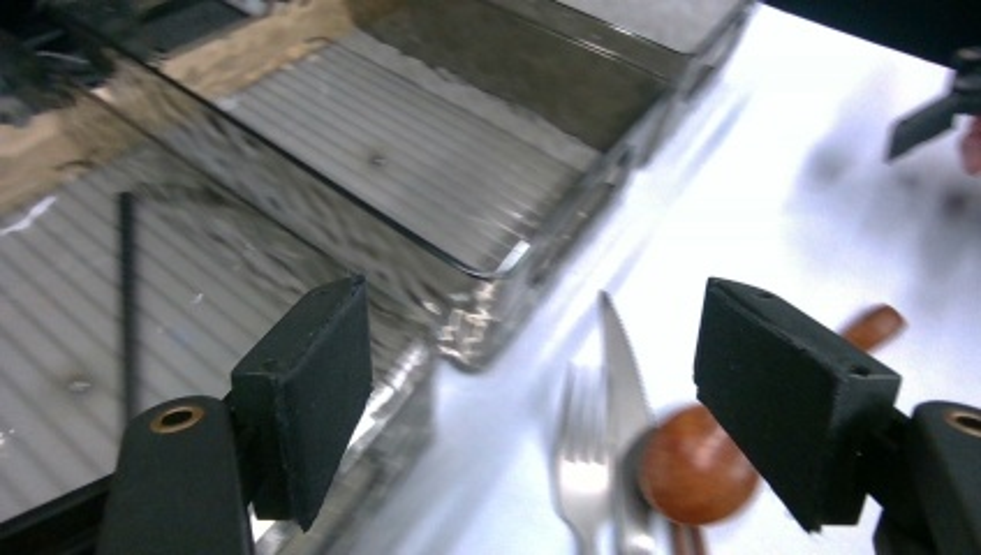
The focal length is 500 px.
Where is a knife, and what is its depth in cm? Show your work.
Location: (628, 422)
Edge pixels: (609, 424), (651, 421)
Apparent span = √((651 − 609)² + (424 − 421)²) = 42 px
True span ≈ 1.9 cm
Distance from the camera = focal length × true span / apparent span = 500 × 1.9 / 42 = 22.6 cm
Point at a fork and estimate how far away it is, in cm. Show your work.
Location: (584, 468)
Edge pixels: (556, 461), (609, 461)
Apparent span = 609 − 556 = 53 px
True span ≈ 2.2 cm
Distance from the camera = focal length × true span / apparent span = 500 × 2.2 / 53 = 20.8 cm
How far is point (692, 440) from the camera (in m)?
0.20
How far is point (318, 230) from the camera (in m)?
0.21
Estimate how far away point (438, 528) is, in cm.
18.8
